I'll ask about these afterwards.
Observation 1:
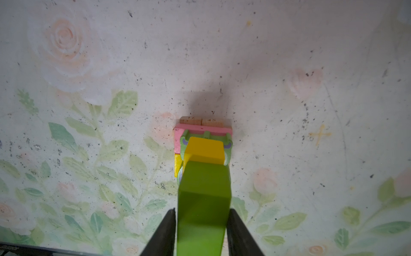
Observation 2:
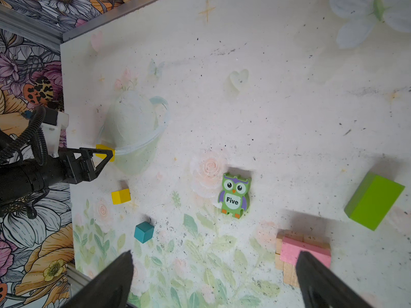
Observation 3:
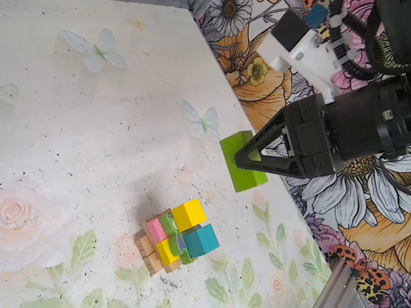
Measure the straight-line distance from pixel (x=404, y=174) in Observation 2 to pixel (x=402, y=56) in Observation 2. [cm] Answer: 13.5
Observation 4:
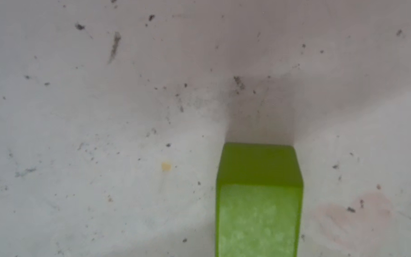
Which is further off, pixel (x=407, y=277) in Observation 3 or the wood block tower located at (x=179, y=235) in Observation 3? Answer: pixel (x=407, y=277) in Observation 3
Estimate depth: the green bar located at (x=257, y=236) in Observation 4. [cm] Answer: 10.6
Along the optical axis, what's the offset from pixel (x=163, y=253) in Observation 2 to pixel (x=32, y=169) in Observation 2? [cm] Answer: -7.9
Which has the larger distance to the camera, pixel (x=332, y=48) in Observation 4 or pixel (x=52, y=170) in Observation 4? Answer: pixel (x=52, y=170) in Observation 4
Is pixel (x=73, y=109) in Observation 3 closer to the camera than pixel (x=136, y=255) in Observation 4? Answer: no
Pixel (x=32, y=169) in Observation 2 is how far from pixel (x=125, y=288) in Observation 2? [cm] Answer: 36.8
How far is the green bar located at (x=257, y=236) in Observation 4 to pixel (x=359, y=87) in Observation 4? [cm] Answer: 6.5
